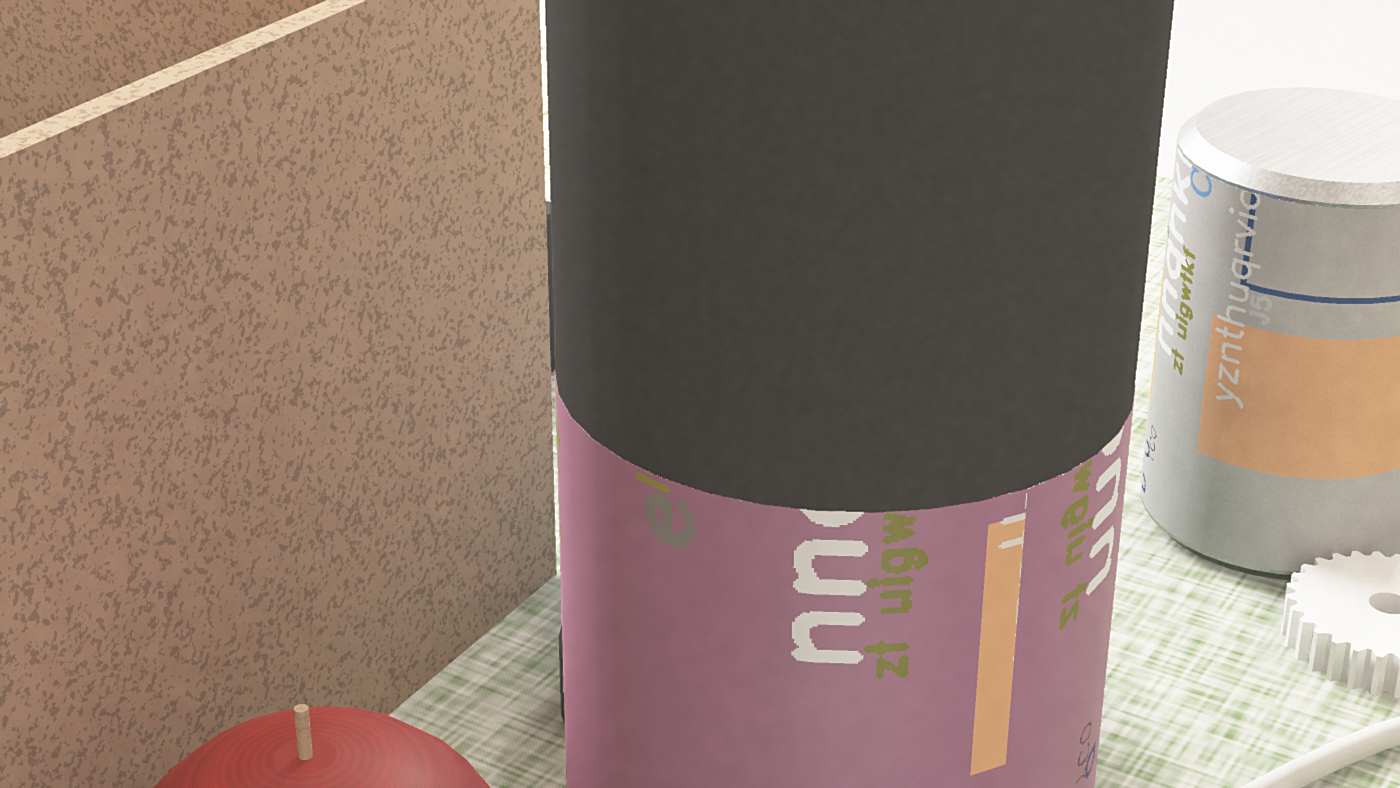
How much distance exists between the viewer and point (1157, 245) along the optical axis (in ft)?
2.547

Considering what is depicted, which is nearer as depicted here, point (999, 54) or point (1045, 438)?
point (999, 54)

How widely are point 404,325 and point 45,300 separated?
0.366 feet

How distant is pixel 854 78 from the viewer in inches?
11.07

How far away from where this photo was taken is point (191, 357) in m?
0.439

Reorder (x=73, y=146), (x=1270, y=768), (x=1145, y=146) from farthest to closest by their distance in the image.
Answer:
(x=1270, y=768) > (x=73, y=146) > (x=1145, y=146)

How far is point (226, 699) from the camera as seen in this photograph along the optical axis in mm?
475

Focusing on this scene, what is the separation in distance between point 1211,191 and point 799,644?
27.0cm

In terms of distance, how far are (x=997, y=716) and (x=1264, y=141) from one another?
0.883ft

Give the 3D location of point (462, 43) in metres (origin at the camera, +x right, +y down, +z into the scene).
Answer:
(-0.052, -0.076, 0.494)

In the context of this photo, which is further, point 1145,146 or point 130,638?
point 130,638

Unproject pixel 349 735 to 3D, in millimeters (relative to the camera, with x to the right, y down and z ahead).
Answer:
(-63, 61, 408)

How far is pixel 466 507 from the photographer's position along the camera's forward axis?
1.774 feet

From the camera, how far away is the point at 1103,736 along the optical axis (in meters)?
0.526

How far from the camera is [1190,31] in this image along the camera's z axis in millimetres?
3000

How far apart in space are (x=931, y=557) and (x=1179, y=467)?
0.289 metres

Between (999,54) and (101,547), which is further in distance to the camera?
(101,547)

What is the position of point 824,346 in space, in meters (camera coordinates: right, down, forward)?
(0.016, -0.006, 0.298)

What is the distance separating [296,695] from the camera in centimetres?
49.7

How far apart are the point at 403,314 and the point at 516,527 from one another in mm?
84

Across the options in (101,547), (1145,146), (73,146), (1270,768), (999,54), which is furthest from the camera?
(1270,768)

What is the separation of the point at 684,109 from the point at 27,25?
355 mm

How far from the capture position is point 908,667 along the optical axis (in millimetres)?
322
